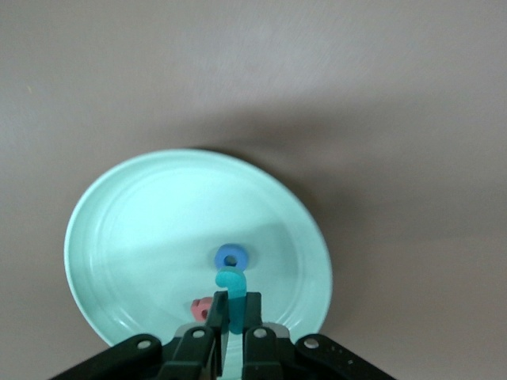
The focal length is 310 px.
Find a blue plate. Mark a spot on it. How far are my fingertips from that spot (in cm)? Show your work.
Where the fingertips would meet: at (236, 309), depth: about 16.4 cm
Blue plate: at (148, 227), depth: about 23.0 cm
Forward = object depth - fingertip depth = 23.0 - 16.4 = 6.6 cm
Right of the fingertips: about -7.0 cm
Down from the fingertips: about -3.7 cm
Total distance = sqrt(forward^2 + right^2 + down^2) = sqrt(6.6^2 + (-7.0)^2 + (-3.7)^2) = 10.3 cm
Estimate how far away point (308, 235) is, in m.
0.208
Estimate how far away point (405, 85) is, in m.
0.197
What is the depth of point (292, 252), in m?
0.224
